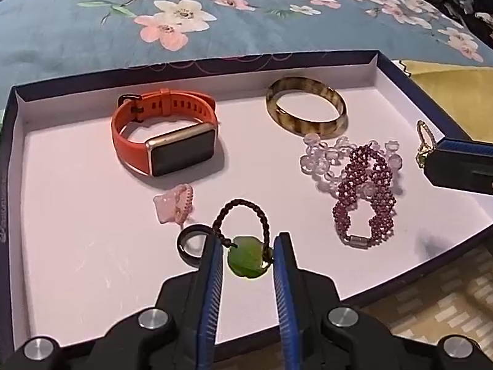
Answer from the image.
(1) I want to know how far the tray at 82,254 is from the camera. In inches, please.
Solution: The tray at 82,254 sits about 7 inches away.
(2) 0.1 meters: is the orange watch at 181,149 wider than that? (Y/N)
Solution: N
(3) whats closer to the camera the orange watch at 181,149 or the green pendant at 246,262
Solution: Pretty sure it's the green pendant.
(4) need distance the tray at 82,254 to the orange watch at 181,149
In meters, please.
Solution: 0.08 meters
